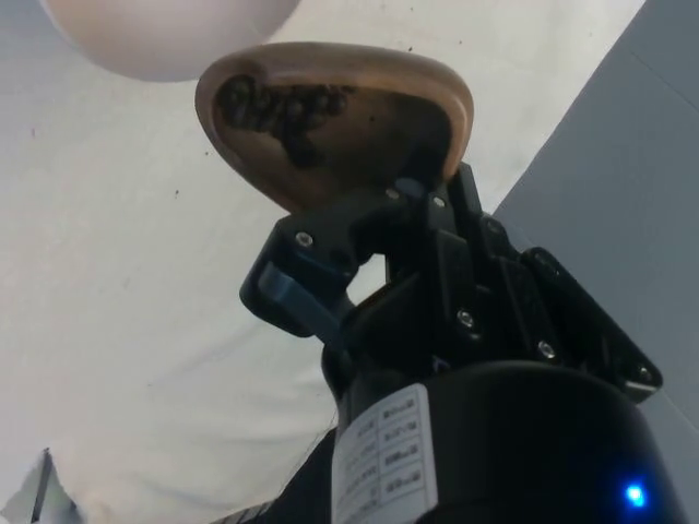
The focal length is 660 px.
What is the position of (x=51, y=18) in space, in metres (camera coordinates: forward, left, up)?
(0.241, 0.108, 0.092)

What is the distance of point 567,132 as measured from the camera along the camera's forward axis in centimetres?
125.0

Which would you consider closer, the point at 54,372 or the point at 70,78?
the point at 70,78

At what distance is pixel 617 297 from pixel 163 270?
3.262 ft

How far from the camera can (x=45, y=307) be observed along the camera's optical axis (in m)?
0.449

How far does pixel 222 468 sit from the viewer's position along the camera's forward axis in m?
0.863

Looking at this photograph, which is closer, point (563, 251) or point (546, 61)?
point (546, 61)

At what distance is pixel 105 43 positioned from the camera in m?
0.280

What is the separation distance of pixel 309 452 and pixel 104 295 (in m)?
0.620

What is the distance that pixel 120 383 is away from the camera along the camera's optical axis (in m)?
0.573

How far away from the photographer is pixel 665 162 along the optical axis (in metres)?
1.144

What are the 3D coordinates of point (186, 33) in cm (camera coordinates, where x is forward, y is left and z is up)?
(30.5, 7.5, 11.0)

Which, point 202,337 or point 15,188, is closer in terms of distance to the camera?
point 15,188

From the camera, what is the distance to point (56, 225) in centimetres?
39.8

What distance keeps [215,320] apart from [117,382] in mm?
97

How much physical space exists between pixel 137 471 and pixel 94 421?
152 mm

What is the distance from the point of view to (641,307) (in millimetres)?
1221
